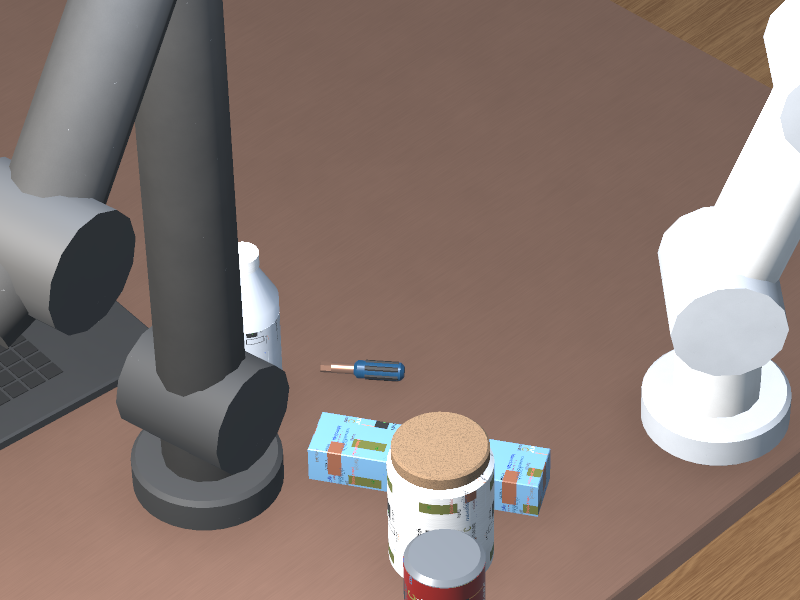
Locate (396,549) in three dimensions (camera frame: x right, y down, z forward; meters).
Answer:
(-0.003, 0.208, 3.023)

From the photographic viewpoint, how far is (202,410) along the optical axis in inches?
118.59

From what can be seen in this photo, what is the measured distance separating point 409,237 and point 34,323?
36.4 centimetres

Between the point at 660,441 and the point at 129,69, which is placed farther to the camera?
the point at 660,441

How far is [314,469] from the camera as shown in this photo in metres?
3.12

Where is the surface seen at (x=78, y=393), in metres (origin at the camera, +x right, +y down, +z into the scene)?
(-0.285, 0.083, 3.204)

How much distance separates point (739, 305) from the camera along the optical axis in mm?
3030

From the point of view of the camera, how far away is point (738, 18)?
472.1 centimetres

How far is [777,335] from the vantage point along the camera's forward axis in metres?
3.05

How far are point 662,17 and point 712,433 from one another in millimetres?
1677

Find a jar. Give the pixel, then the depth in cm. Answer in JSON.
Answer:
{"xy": [439, 482], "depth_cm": 294.8}

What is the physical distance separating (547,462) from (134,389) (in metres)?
0.36

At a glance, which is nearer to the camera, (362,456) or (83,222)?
(83,222)

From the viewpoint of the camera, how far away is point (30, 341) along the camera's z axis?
3257 millimetres

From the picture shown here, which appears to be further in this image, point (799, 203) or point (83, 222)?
point (799, 203)

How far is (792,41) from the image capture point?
291.7cm

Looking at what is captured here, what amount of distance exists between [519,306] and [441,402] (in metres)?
0.15

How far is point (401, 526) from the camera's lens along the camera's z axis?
9.831 feet
